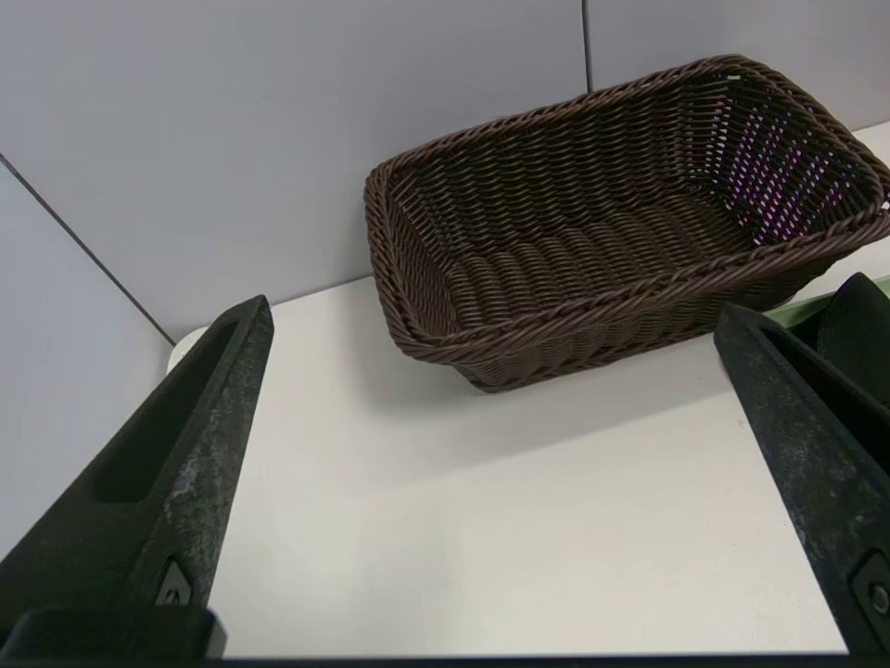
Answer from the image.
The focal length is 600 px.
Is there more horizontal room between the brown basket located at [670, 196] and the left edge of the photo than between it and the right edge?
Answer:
yes
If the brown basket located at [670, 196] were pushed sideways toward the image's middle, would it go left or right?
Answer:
left
